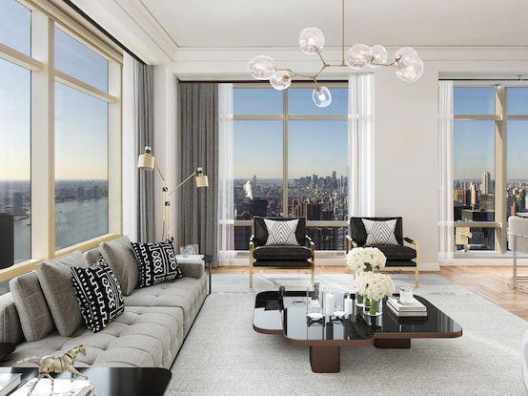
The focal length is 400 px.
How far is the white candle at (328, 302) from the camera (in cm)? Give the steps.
Endpoints: (328, 292), (329, 315)
Real size ≈ 17.8 cm
Size in pixels = √((329 - 328)² + (315 - 292)²) = 23 px
Depth = focal length × real size / size in pixels = 400 × 17.8 / 23 = 309.6 cm
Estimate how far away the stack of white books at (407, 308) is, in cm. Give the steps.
Endpoints: (388, 306), (426, 307)
Real size ≈ 29.7 cm
Size in pixels = √((426 - 388)² + (307 - 306)²) = 38 px
Depth = focal length × real size / size in pixels = 400 × 29.7 / 38 = 312.6 cm
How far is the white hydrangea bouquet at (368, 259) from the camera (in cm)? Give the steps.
Endpoints: (345, 260), (386, 258)
Real size ≈ 33.0 cm
Size in pixels = √((386 - 345)² + (260 - 258)²) = 41 px
Depth = focal length × real size / size in pixels = 400 × 33.0 / 41 = 322.0 cm
